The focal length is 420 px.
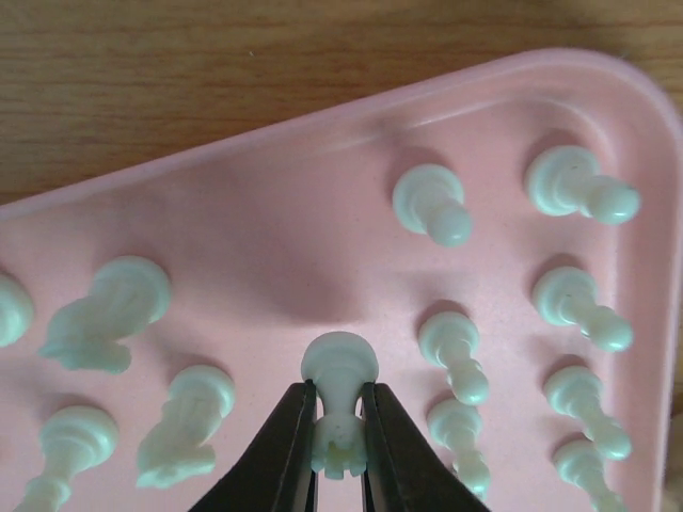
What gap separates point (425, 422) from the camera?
12.7 cm

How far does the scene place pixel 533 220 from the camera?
100mm

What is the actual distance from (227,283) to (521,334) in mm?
80

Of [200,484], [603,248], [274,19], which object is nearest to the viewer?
[274,19]

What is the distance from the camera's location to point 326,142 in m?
0.089

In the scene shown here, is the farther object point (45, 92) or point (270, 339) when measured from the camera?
point (270, 339)

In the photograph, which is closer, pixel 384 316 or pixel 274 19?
pixel 274 19

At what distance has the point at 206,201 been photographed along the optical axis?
3.70 inches

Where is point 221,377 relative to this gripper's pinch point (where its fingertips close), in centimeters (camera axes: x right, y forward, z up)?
(-3.2, 1.7, 0.2)

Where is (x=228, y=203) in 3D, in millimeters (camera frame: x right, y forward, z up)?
(-25, 95, 12)

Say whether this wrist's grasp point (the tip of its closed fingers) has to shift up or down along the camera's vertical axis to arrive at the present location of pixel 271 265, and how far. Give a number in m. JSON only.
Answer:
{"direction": "up", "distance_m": 0.033}

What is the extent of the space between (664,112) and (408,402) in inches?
3.67

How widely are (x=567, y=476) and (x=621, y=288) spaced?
0.067 metres

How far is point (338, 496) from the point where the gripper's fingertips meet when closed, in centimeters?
6.3

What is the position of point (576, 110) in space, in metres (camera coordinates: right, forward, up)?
(0.051, 0.088, 0.031)

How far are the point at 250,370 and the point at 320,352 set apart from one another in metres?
0.028

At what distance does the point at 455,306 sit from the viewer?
0.359 ft

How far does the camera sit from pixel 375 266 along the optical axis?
10.3 centimetres

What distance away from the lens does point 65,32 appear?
81 mm

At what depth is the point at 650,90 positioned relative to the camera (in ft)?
0.256

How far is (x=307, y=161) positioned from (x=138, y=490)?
11.9cm

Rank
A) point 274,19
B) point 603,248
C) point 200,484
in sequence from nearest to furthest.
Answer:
1. point 274,19
2. point 603,248
3. point 200,484

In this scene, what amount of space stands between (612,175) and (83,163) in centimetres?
11.9

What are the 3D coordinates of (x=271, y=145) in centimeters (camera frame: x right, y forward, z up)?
(-1.4, 8.5, 2.3)

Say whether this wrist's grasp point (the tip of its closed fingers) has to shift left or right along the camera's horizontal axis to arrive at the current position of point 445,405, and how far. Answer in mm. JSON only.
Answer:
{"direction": "right", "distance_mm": 31}

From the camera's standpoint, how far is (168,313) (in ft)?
0.347
